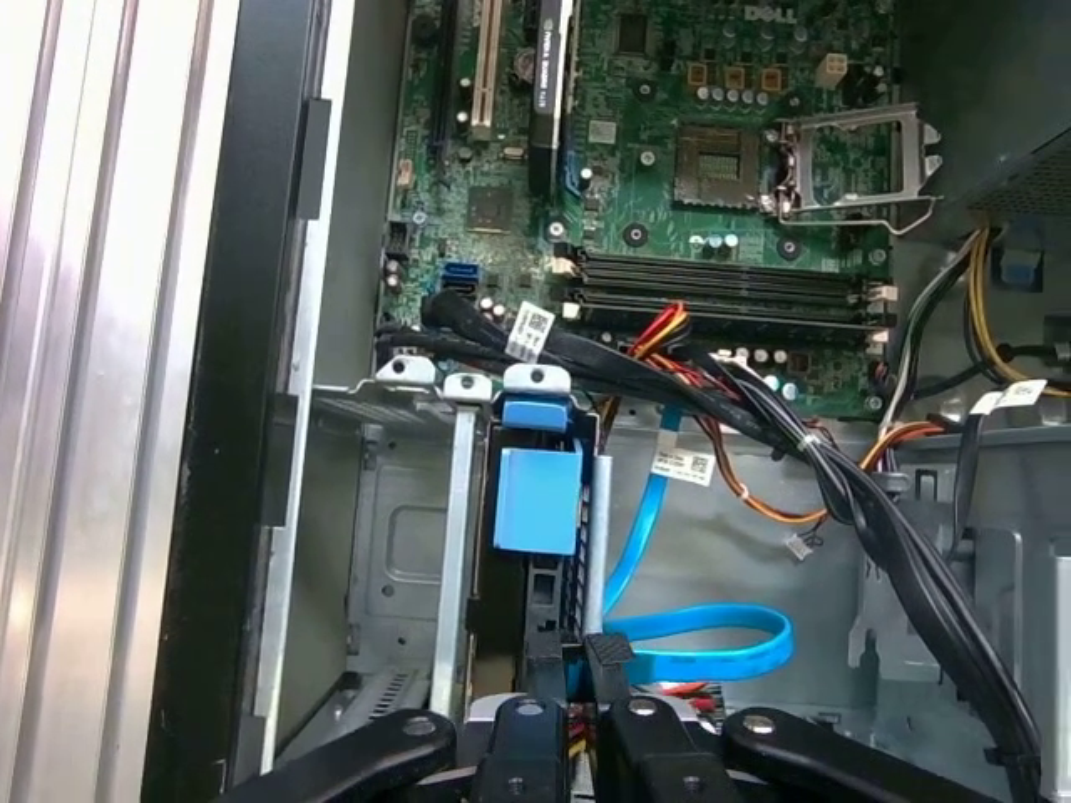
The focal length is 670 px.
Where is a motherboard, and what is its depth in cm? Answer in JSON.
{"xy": [720, 201], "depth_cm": 32.2}
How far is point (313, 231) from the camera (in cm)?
16.7
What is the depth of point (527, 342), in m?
0.244
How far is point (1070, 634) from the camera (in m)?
0.165
